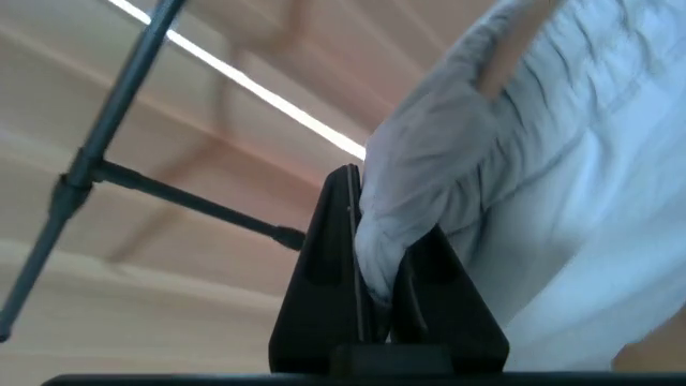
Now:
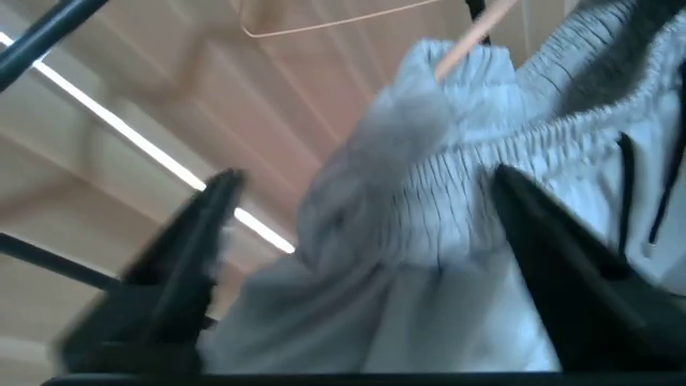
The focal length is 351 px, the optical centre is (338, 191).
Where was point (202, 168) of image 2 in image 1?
[322, 111]
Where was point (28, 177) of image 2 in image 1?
[182, 143]
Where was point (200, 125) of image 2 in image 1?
[314, 67]
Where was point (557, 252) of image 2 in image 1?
on the gripper
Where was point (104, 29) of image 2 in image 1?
out of view
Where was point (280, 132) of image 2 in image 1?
[393, 60]
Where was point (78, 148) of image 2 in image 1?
[214, 110]
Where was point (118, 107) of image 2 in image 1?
[241, 61]
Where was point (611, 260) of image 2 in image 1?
on the gripper
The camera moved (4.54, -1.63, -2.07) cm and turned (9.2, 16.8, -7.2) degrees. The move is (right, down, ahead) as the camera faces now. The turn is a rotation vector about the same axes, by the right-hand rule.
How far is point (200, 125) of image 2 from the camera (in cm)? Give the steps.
Match in image 1: (314, 67)
Lens distortion: small
With the camera's turn undone = (314, 67) rotated by (-9.2, -16.8, 7.2) degrees = (222, 114)
Shift in x = 222 - 200 = 22 px
Pixels from centre = 222 - 338 = -116 px
Depth = (focal length * move right - pixels from centre * move ahead) / shift = (351 * 4.54 - (-116) * (-2.07)) / 22 = (1593.54 - 240.12) / 22 = 1353.42 / 22 = 61.5 cm
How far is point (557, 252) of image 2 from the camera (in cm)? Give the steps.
Match in image 1: it moves with the camera, so can't triangulate
Depth by eye: about 11.1 cm
